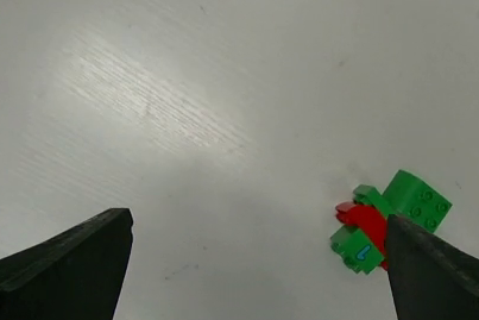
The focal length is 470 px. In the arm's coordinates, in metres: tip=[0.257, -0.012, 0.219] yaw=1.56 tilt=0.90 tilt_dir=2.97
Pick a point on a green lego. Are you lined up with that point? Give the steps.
Green lego: pixel (350, 243)
Where the gripper would land if lowered straight down: (215, 191)
Error right in the image ~ 0.098 m
Error up in the image ~ -0.037 m
Image right, in the arm's axes = (cos(yaw), sin(yaw)) = (cos(1.56), sin(1.56)) = (0.011, 1.000)
Image up, in the arm's axes = (-sin(yaw), cos(yaw)) = (-1.000, 0.011)
Move = error right * image right + error up * image up = 0.098 * (0.011, 1.000) + (-0.037) * (-1.000, 0.011) = (0.038, 0.098) m
New position = tip + move = (0.257, -0.012) + (0.038, 0.098) = (0.295, 0.086) m
Length of the move = sqrt(0.038**2 + 0.098**2) = 0.105 m
Lined up (within 0.02 m)? 0.105 >= 0.02, so no
